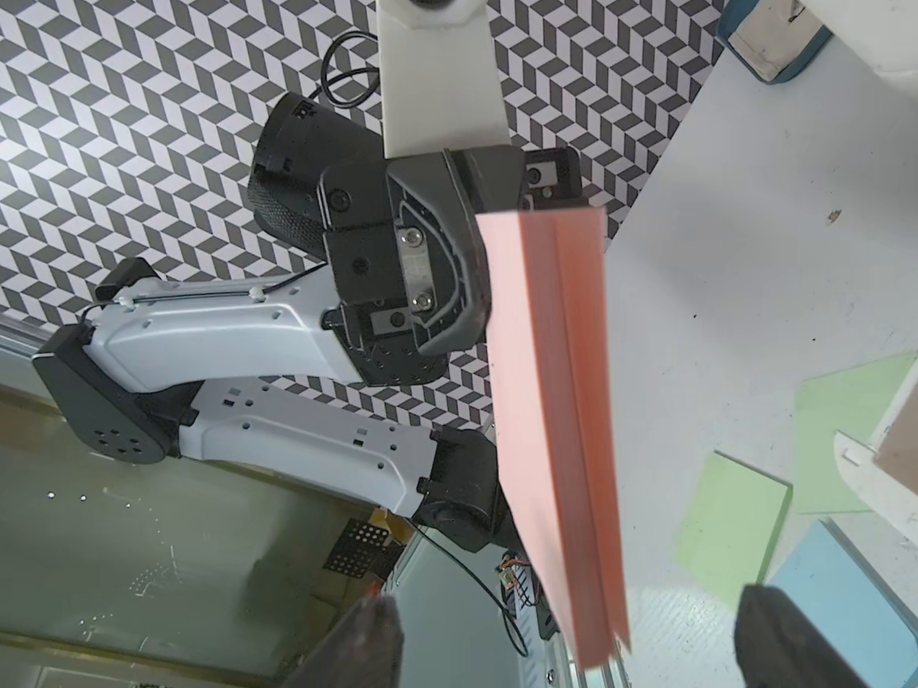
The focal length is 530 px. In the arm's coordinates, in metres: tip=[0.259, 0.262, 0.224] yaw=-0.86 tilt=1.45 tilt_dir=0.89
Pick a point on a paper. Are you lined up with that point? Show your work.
Paper: at (728, 534)
Spot straight below the gripper: right of the image
Gap right in the image ≈ -0.106 m
Gap up in the image ≈ 0.131 m
Image right, in the arm's axes = (cos(yaw), sin(yaw)) = (cos(-0.86), sin(-0.86)) = (0.652, -0.758)
Image up, in the arm's axes = (-sin(yaw), cos(yaw)) = (0.758, 0.652)
Move = gap right · image right + gap up · image up = -0.106 · (0.652, -0.758) + 0.131 · (0.758, 0.652) = (0.030, 0.166) m
Goal = tip + move = (0.259, 0.262) + (0.030, 0.166) = (0.289, 0.428) m
Distance to move = √(0.030² + 0.166²) = 0.169 m
Lined up (within 0.02 m)? 0.169 ≥ 0.02, so no
